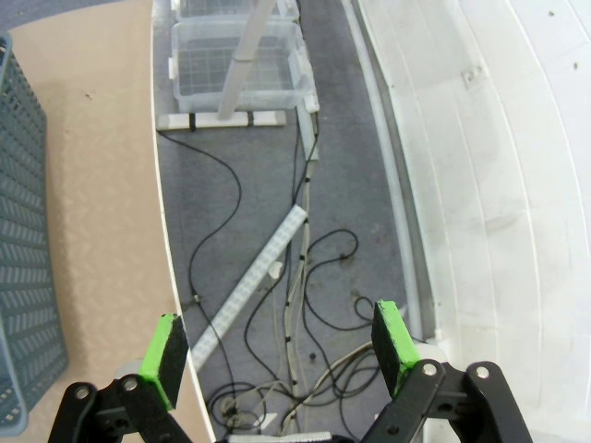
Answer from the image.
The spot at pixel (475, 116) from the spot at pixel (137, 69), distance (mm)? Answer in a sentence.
The distance separating the spot at pixel (475, 116) and the spot at pixel (137, 69) is roughly 1080 millimeters.
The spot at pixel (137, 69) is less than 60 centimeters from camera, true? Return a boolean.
true
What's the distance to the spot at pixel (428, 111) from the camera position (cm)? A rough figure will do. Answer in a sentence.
The camera sees the spot at pixel (428, 111) at a depth of 121 centimeters.
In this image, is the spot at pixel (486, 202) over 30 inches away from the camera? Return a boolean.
true
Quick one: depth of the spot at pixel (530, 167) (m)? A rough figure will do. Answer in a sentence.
In this image, the depth of the spot at pixel (530, 167) is roughly 0.83 meters.
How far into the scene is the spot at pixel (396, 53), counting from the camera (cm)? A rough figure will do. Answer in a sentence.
From the viewpoint of this photo, the spot at pixel (396, 53) is 131 centimeters away.
